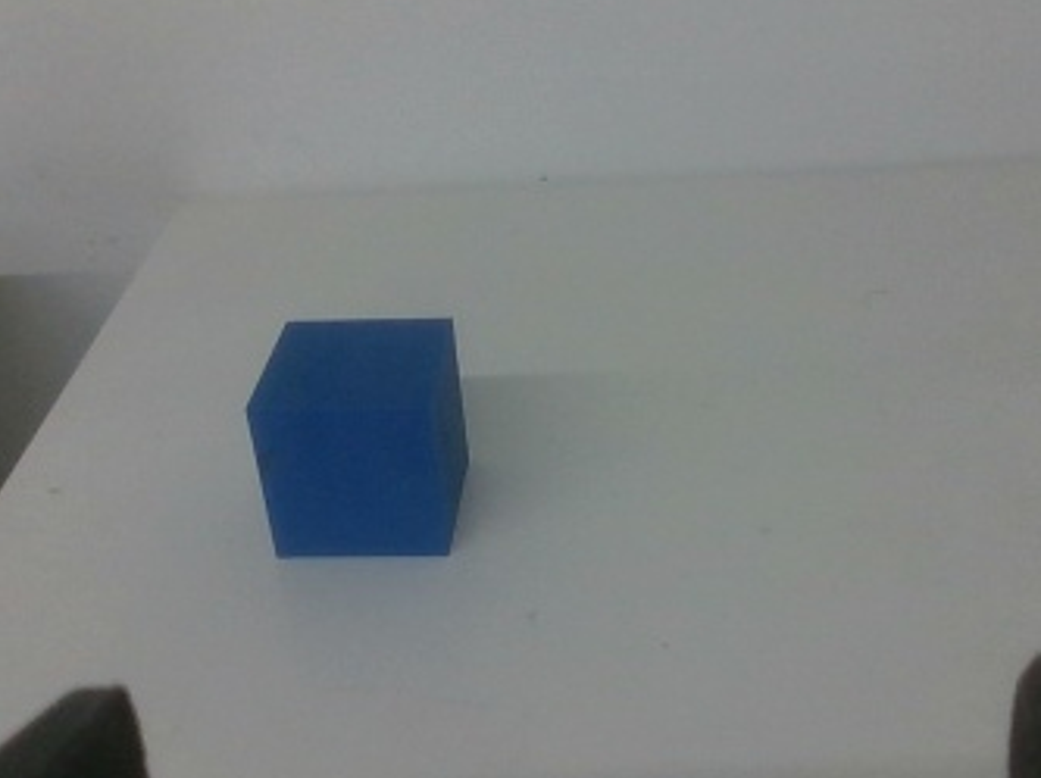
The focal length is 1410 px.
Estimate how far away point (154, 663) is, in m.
0.364
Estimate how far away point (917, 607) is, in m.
0.362
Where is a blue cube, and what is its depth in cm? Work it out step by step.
Location: (354, 407)
Endpoints: (355, 323), (360, 554)
Size in pixels = sqrt((360 - 355)^2 + (554 - 323)^2) = 231 px
Actual size: about 6.5 cm
Distance from the camera = focal length * actual size / size in pixels = 1410 * 6.5 / 231 = 39.7 cm
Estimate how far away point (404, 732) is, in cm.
33.7
